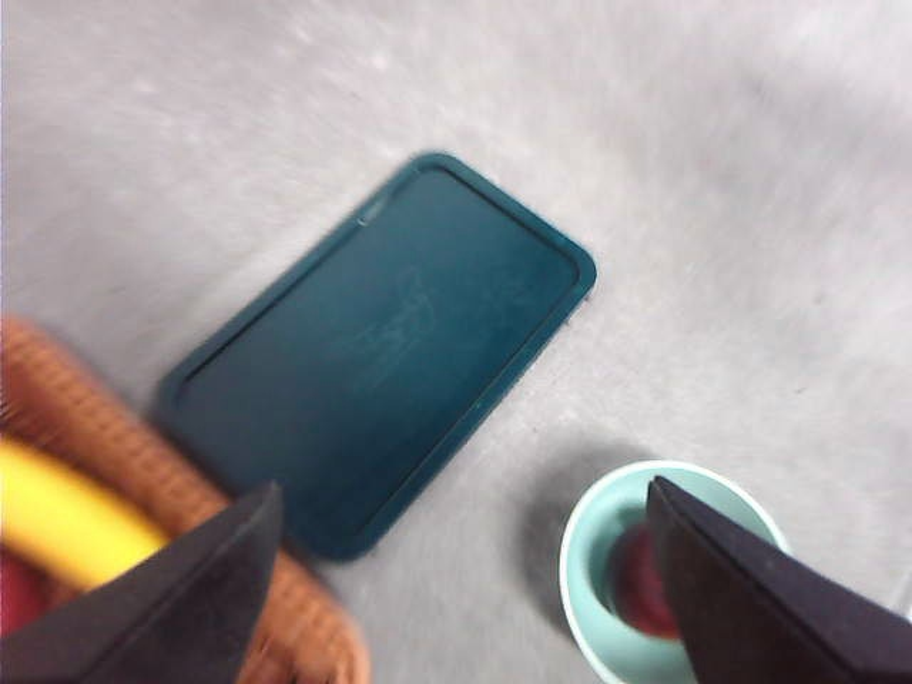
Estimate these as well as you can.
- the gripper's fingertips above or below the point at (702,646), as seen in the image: above
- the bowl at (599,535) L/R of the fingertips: right
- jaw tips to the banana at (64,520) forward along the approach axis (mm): 160
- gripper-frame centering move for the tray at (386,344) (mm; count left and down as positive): +53, +76
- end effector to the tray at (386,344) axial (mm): 285
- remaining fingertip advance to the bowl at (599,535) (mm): 208
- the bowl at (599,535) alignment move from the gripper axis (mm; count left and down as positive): -76, +165
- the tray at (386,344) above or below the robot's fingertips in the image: above
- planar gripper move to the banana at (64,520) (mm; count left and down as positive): +196, +120
